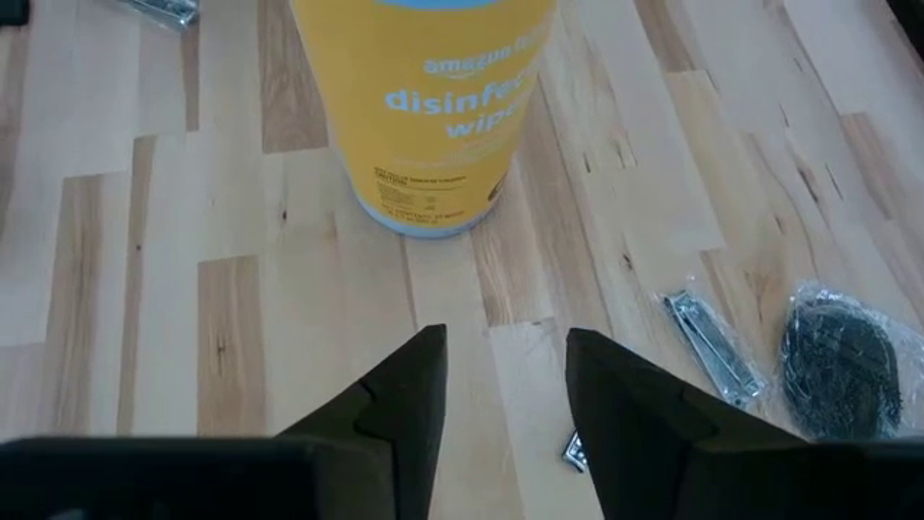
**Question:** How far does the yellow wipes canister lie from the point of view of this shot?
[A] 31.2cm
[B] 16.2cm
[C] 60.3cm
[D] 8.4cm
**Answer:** [B] 16.2cm

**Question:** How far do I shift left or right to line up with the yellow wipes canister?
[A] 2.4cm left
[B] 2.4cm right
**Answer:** [A] 2.4cm left

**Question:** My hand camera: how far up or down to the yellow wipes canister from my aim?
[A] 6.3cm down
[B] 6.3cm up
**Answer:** [B] 6.3cm up

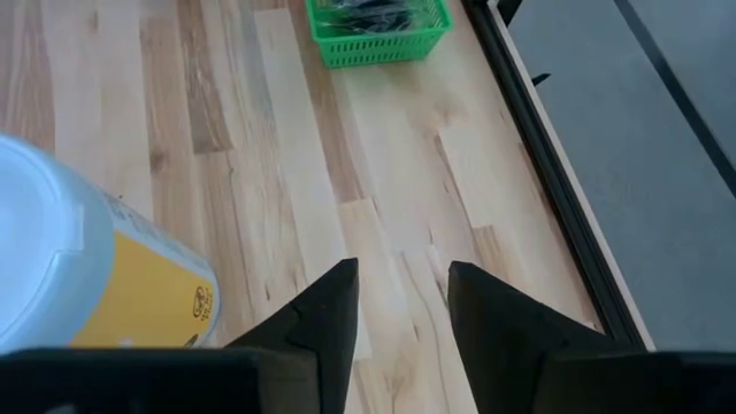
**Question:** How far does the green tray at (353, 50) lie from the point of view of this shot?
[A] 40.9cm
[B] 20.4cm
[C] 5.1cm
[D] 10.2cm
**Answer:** [A] 40.9cm

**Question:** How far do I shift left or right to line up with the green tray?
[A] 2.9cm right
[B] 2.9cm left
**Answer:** [B] 2.9cm left

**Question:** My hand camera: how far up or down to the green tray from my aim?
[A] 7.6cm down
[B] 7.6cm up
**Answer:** [B] 7.6cm up

